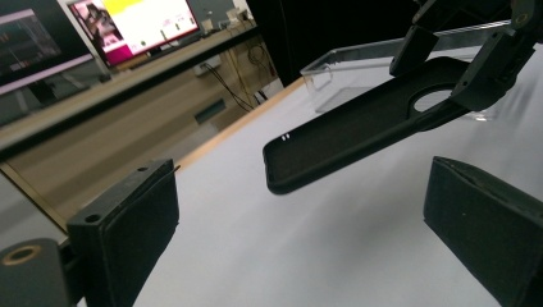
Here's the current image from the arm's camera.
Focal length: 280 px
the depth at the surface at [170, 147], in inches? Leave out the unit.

60.1

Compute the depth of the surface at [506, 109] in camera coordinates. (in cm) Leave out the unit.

30.0

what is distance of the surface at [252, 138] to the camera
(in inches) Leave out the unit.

18.8

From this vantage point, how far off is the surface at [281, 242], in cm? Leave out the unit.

25.5

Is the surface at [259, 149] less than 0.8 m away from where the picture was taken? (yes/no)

Yes.

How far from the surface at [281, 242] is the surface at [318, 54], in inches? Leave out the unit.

50.7

